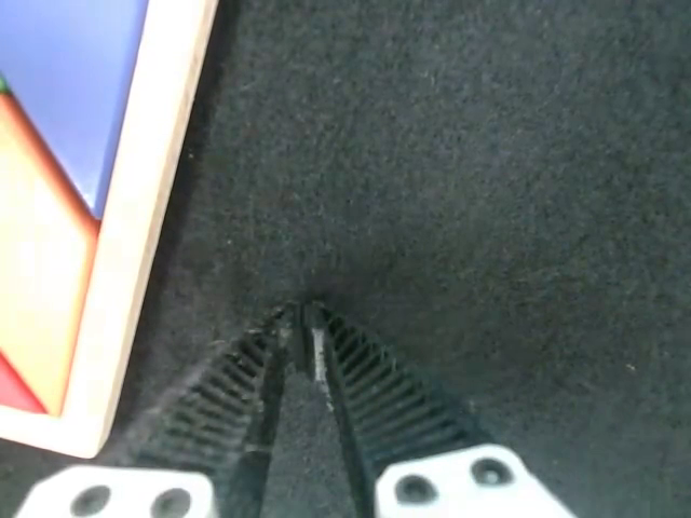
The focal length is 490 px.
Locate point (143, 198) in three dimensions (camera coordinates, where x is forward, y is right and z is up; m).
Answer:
(0.109, -0.044, 0.012)

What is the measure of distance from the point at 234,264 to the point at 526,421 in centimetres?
8.7

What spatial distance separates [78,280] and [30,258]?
0.037 ft

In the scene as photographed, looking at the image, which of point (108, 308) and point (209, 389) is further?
point (108, 308)

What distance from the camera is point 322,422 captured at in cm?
13.1

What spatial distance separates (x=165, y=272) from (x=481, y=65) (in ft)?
0.28

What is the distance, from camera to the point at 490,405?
0.13 meters

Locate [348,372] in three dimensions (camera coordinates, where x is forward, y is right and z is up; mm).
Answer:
(100, 2, -25)

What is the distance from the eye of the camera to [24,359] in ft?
0.40

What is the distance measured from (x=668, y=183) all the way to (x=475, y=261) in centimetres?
4.7

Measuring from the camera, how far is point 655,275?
12.0 centimetres

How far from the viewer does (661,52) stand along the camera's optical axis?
0.345ft

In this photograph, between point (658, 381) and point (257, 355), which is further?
point (658, 381)

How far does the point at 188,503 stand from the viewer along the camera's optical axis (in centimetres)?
7.1

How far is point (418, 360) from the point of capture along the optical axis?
126mm

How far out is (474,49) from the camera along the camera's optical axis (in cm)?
10.5

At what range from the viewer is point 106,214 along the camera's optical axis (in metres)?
0.11

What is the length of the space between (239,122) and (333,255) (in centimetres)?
3.7

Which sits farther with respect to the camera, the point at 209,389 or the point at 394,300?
the point at 394,300

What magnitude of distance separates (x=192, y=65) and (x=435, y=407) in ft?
0.28

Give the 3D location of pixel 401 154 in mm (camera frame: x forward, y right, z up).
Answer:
(111, 14, 22)
